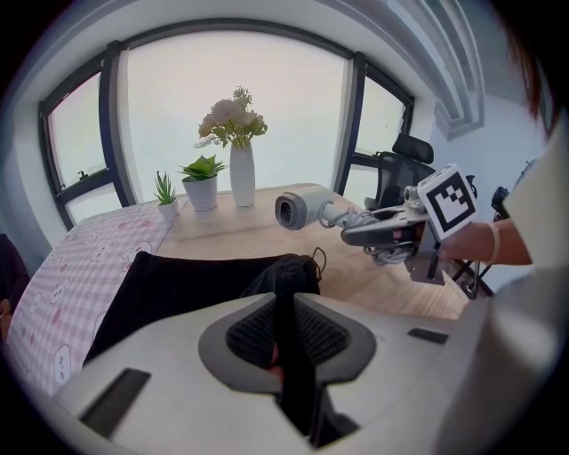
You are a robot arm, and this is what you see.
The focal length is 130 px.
<question>Can you tell how far the dryer near [298, 211] is from the camera? Answer in cm. Number only.</question>
<answer>21.6</answer>
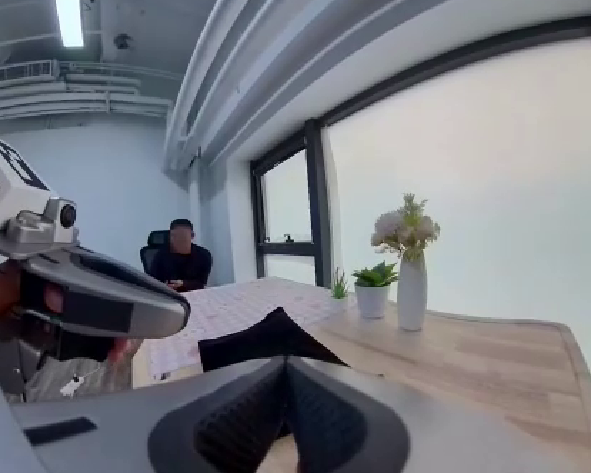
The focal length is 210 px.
<question>Can you tell how far the spot at [370, 87] is from the camera? Answer in cm. Number only.</question>
<answer>108.0</answer>
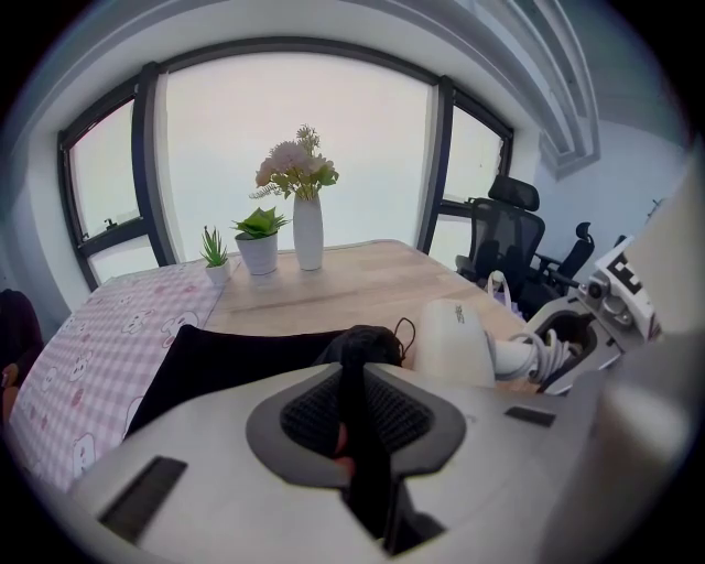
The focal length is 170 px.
<question>Can you tell how far the small potted plant near [260, 245] is from the camera? Answer in cm. Number only.</question>
<answer>34.9</answer>
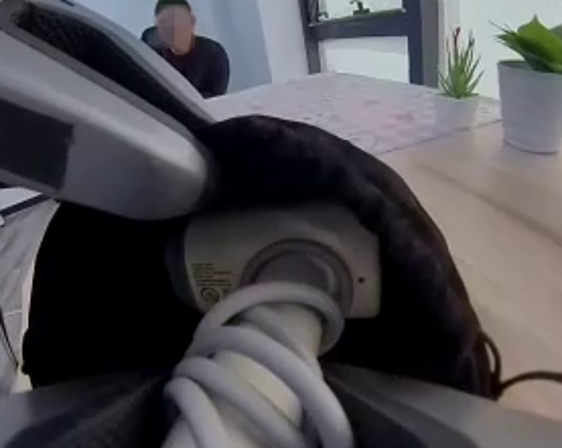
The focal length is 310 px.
<question>Can you tell how far the spot at [232, 7] is from the camera? Answer in cm. Number only.</question>
<answer>188.7</answer>
